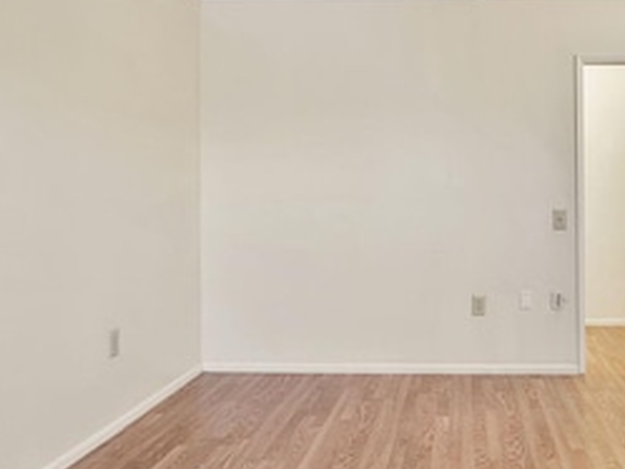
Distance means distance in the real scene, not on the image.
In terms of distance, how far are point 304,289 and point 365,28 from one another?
5.70ft

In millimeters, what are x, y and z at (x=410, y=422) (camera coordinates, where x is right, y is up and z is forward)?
(527, -941, 3249)

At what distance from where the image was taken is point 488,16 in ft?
12.6

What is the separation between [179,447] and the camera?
3203 mm

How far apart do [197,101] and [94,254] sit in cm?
142

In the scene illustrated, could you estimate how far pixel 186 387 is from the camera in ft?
13.6

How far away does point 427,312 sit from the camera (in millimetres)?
4073

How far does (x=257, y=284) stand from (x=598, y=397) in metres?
2.24

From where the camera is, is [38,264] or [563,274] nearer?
[38,264]

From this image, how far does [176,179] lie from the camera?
13.4 ft

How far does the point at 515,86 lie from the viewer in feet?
12.6

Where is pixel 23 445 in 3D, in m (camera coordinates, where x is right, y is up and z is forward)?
(-1.04, -0.79, 2.85)

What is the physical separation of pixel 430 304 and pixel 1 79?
8.46 ft

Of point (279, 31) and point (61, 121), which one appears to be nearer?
point (61, 121)

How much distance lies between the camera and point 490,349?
398cm

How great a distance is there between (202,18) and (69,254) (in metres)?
1.93

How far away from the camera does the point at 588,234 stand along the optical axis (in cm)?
520

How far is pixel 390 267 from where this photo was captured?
13.5 ft

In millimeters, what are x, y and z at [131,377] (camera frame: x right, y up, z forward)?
(-849, -712, 3631)

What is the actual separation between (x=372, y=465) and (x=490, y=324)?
4.98 ft
